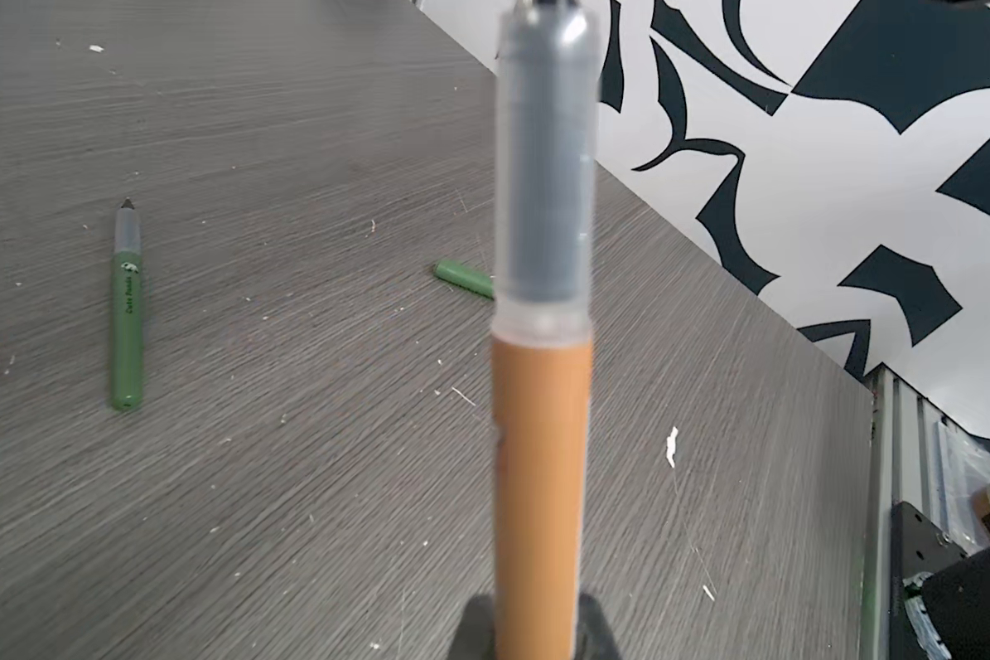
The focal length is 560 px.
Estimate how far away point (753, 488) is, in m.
0.393
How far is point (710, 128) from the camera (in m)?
0.639
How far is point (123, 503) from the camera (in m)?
0.212
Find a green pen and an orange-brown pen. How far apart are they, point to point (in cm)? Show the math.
Green pen: pixel (128, 230), depth ~ 27.9 cm
Orange-brown pen: pixel (548, 458), depth ~ 6.3 cm
Offset in the image plane ~ 20.9 cm
Depth offset = 27.9 - 6.3 = 21.6 cm
Distance = sqrt(offset in the image plane**2 + depth offset**2) = sqrt(20.9**2 + 21.6**2) = 30.1 cm
